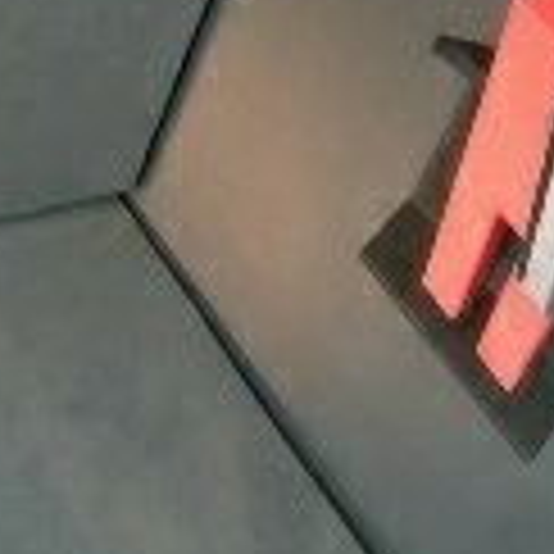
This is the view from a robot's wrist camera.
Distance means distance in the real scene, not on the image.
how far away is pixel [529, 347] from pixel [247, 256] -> I'd say 0.21m.
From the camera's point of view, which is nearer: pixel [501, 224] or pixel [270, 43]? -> Pretty sure it's pixel [501, 224].
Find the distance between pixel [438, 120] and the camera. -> About 0.39m from the camera.
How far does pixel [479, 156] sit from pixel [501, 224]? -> About 0.04m apart.
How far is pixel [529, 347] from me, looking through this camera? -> Depth: 0.32m.
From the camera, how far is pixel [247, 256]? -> Estimated at 0.48m.
